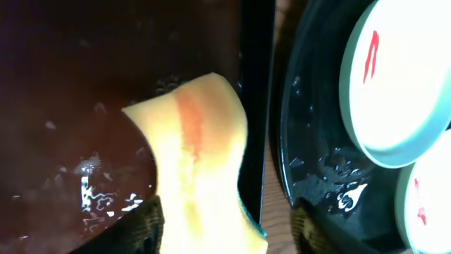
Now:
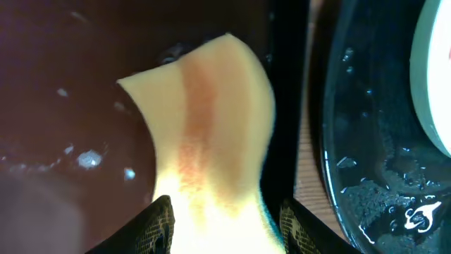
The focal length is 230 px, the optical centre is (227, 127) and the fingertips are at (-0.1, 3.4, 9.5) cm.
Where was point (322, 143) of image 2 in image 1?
[279, 151]
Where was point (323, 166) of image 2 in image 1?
[281, 167]
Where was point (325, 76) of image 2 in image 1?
[281, 100]
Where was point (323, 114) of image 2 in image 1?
[280, 129]
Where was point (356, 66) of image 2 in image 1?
[302, 89]
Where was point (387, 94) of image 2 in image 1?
[324, 110]
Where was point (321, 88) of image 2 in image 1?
[279, 110]
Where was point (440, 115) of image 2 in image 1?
[357, 124]
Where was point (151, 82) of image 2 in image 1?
[151, 109]
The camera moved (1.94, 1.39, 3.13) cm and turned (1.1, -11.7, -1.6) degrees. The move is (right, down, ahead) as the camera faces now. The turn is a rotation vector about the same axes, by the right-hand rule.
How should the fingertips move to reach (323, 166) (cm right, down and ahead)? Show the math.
In image 1: (281, 167)
Lens distortion: small
Corrected for the turn = (281, 167) rotated by (-1.1, 11.7, 1.6) degrees = (333, 177)
Disparity in y = 177 - 166 = 11 px
Pixels from centre = 177 - 127 = 50 px
Depth = (focal length * move down - pixels from centre * move ahead) / disparity = (230 * 1.39 - 50 * 3.13) / 11 = (319.7 - 156.5) / 11 = 163.2 / 11 = 14.8 cm
Right of the camera = (x - centre x) * depth / focal length = (323 - 227) * 14.8 / 230 = 6.2 cm
Down from the camera = (y - centre y) * depth / focal length = (166 - 127) * 14.8 / 230 = 2.5 cm
From the fingertips = (right, down, depth) - fingertips = (6.2, 2.5, 14.8) - (-0.1, 3.4, 9.5) = (6.3, -0.9, 5.3) cm
Between the fingers? no
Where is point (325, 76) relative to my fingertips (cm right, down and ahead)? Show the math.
In image 1: (281, 100)
Lens distortion: small
Corrected for the turn = (281, 100) rotated by (-1.1, 11.7, 1.6) degrees = (334, 105)
Disparity in y = 105 - 76 = 29 px
Pixels from centre = 105 - 127 = -22 px
Depth = (focal length * move down - pixels from centre * move ahead) / disparity = (230 * 1.39 - (-22) * 3.13) / 29 = (319.7 - (-68.86)) / 29 = 388.56 / 29 = 13.4 cm
Right of the camera = (x - centre x) * depth / focal length = (325 - 227) * 13.4 / 230 = 5.7 cm
Down from the camera = (y - centre y) * depth / focal length = (76 - 127) * 13.4 / 230 = -3.0 cm
From the fingertips = (right, down, depth) - fingertips = (5.7, -3.0, 13.4) - (-0.1, 3.4, 9.5) = (5.8, -6.4, 3.9) cm
Between the fingers? no
